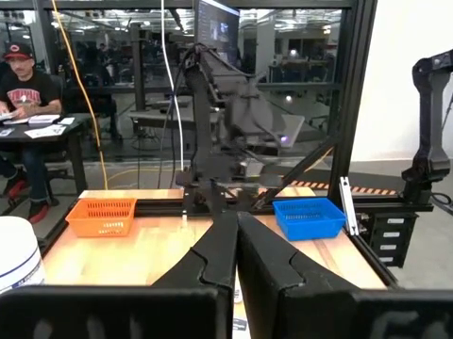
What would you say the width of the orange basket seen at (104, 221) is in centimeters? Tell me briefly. In reality, the orange basket seen at (104, 221) is 15.9 cm wide.
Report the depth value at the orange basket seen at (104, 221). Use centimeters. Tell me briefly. The camera is separated from the orange basket seen at (104, 221) by 73.1 cm.
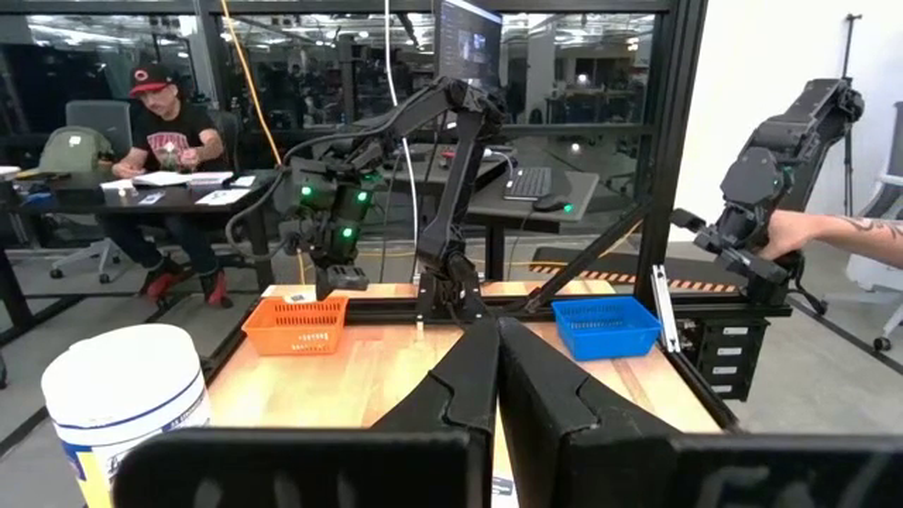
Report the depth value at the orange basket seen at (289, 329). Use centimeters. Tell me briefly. The camera is separated from the orange basket seen at (289, 329) by 73.0 cm.
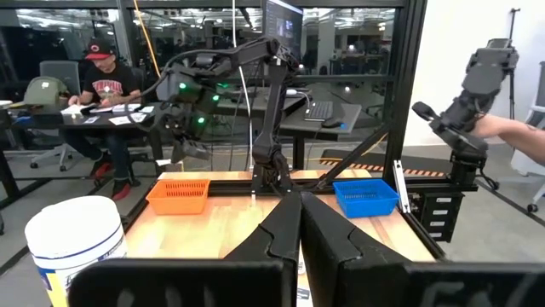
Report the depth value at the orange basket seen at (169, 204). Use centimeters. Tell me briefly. The camera is separated from the orange basket seen at (169, 204) by 73.3 cm.
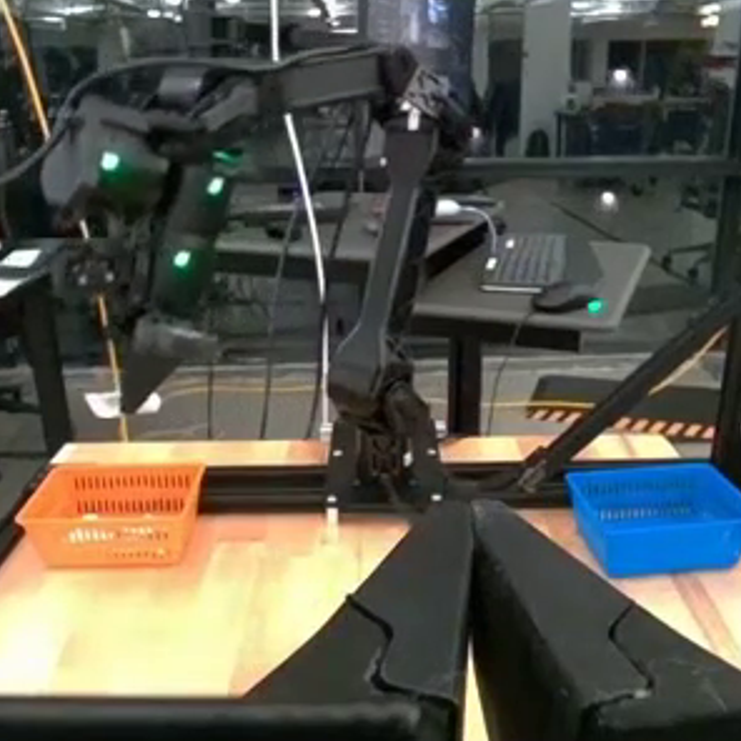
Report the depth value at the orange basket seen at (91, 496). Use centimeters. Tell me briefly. The camera is separated from the orange basket seen at (91, 496) by 82.4 cm.
